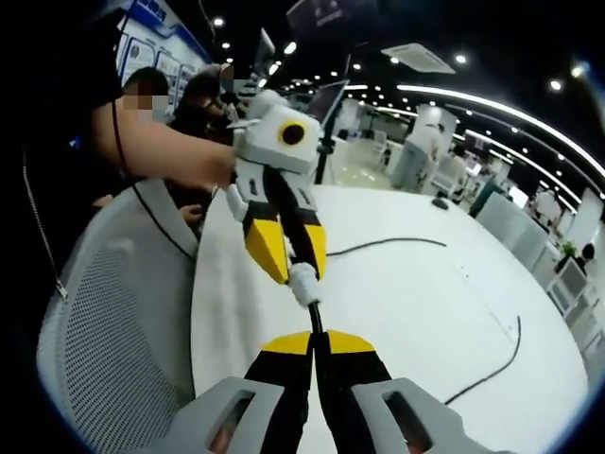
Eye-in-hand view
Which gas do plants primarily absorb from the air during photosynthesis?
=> Carbon dioxide
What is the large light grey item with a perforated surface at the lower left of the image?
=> A mesh chair
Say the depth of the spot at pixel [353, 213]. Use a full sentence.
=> The camera sees the spot at pixel [353, 213] at a depth of 0.56 m.
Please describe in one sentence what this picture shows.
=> Two grippers with yellow-and-black fingers meet above a white table, holding a thin black cable-like item with a white piece on it, in a busy office where people are present.
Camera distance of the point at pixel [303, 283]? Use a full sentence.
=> From the lens, the point at pixel [303, 283] is about 0.13 m away.
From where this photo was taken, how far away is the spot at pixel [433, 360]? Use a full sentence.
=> The range from the camera to the spot at pixel [433, 360] is 0.22 m.
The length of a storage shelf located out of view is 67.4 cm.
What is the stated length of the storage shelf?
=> 67.4 cm
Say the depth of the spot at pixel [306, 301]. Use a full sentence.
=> Measured from the camera, the spot at pixel [306, 301] is 0.12 m away.
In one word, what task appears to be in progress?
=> Assembly
